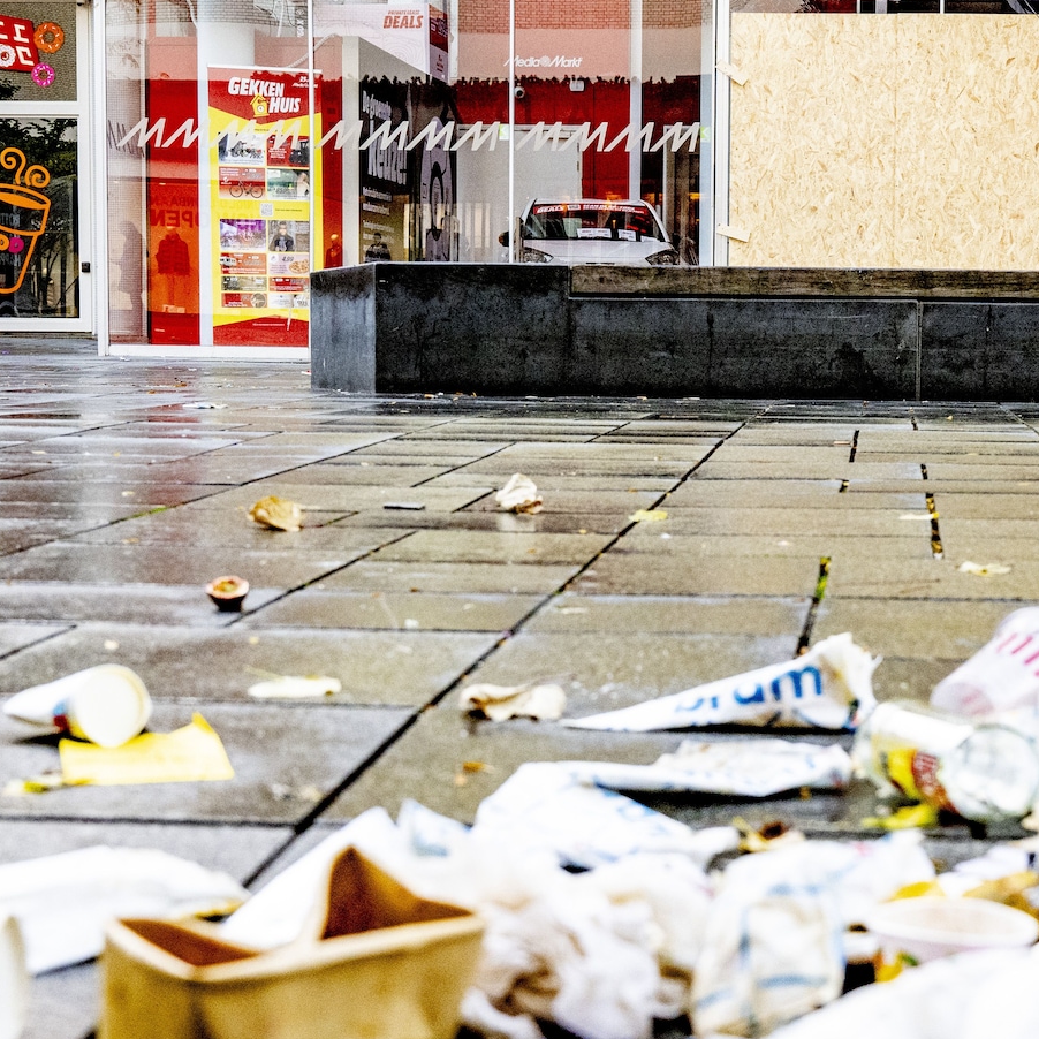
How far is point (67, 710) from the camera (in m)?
2.613
